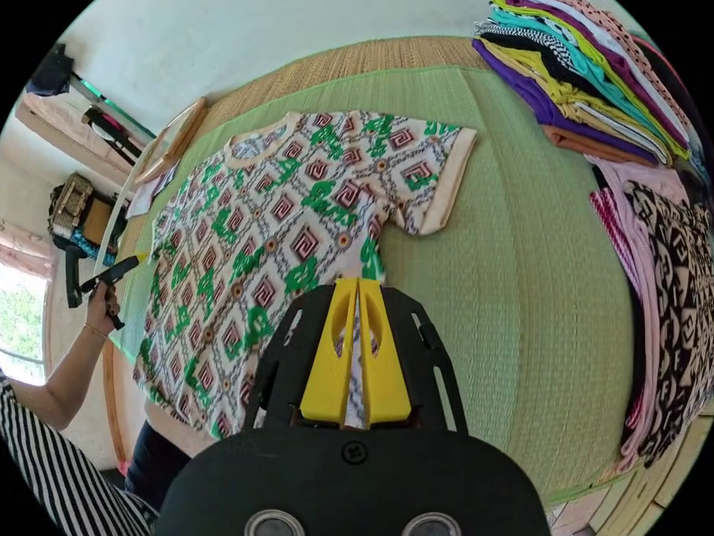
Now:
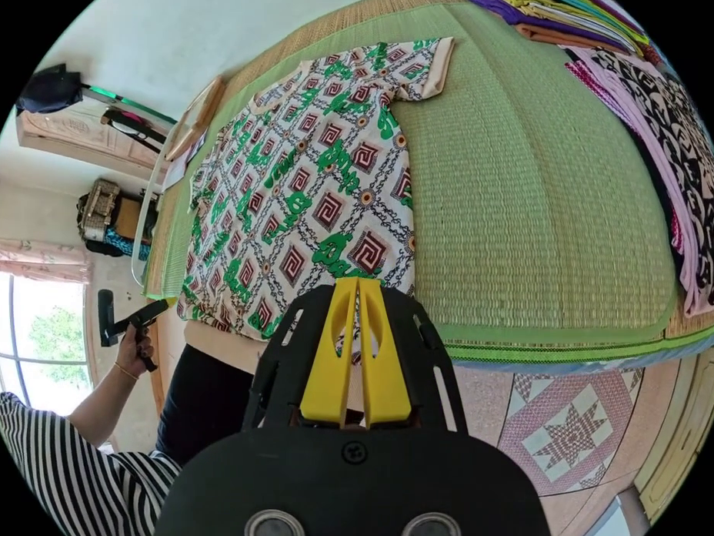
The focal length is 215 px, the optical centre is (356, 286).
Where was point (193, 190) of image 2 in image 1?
[155, 237]
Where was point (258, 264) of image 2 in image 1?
[217, 374]
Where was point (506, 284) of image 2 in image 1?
hidden
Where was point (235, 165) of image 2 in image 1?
[200, 226]
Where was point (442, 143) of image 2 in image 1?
[429, 301]
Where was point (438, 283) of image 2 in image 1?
hidden
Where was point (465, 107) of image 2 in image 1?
[464, 250]
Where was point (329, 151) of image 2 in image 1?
[300, 269]
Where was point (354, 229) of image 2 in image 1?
hidden
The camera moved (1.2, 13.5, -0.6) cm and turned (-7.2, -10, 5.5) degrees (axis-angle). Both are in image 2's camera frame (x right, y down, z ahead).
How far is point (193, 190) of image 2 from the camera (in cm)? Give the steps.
Same point in image 1: (155, 237)
Lens distortion: too large to triangulate
Depth ~ 49.7 cm
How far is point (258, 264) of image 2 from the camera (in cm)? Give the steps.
Same point in image 1: (217, 374)
Lens distortion: too large to triangulate
Depth ~ 29.7 cm
